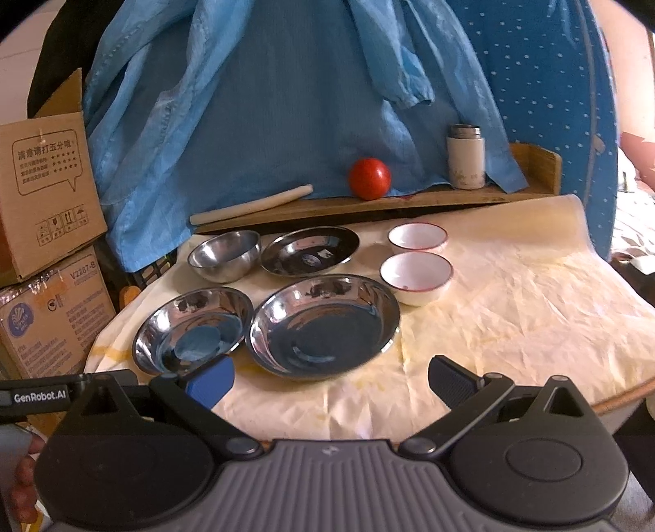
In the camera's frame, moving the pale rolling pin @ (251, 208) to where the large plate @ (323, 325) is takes 13 cm to the right, 18 cm down and 19 cm back.
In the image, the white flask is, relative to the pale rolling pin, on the right.
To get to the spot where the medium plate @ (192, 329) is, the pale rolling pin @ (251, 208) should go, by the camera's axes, 4 cm to the left, 20 cm down and 15 cm back.
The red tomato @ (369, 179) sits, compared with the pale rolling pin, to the right in the photo.
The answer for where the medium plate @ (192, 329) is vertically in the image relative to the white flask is down.
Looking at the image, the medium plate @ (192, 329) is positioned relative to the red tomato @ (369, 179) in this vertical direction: down.
